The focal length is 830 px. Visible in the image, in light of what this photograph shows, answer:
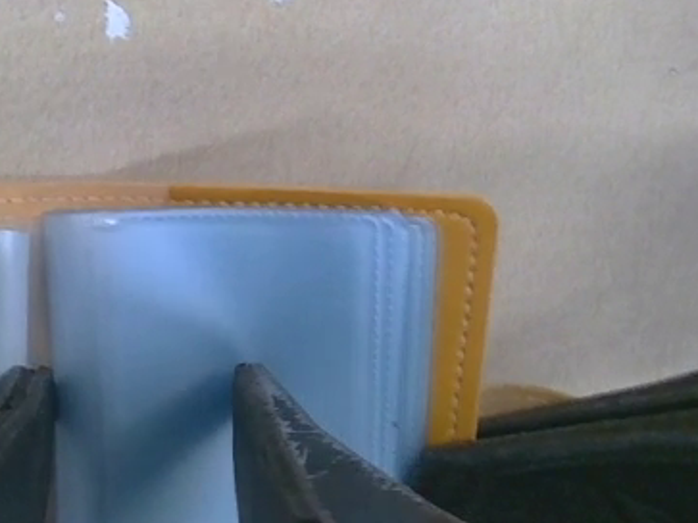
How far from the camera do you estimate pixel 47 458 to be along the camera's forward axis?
5.10 inches

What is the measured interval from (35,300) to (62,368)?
0.013 m

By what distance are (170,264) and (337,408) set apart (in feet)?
0.143

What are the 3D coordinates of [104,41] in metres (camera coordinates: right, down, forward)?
(-0.045, -0.041, 0.146)

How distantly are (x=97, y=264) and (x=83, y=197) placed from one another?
16mm

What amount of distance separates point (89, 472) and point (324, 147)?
0.081m

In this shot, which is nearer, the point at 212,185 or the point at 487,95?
the point at 212,185

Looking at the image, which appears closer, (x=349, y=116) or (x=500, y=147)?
(x=349, y=116)

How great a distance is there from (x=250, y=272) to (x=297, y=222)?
1.3 centimetres

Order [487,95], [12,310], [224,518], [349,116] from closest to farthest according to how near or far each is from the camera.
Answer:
[12,310] < [224,518] < [349,116] < [487,95]

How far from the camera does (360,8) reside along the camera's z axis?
0.177m

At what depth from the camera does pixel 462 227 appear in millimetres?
186

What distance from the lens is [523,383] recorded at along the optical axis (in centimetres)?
21.7

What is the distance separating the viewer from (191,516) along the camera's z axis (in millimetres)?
153

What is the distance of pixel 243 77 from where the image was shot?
0.537ft

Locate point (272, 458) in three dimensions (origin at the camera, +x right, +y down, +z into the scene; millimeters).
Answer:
(-9, 23, 98)

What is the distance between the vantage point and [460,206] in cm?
18.8

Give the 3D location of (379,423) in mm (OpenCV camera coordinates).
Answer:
(5, 32, 166)

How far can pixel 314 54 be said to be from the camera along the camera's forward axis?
17.2 centimetres

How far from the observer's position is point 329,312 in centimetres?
15.9

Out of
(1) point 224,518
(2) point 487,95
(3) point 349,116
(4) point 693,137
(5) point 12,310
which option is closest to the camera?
(5) point 12,310

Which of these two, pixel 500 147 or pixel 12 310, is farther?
pixel 500 147
